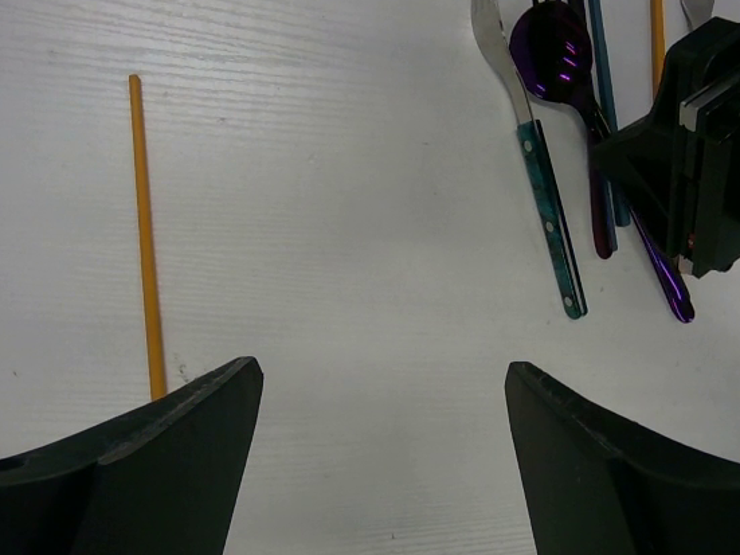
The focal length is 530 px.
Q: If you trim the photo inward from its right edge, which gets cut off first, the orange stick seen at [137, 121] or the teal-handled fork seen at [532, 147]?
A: the teal-handled fork
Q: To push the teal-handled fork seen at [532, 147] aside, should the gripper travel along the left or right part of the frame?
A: right
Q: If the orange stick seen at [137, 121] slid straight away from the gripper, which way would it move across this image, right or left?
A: left
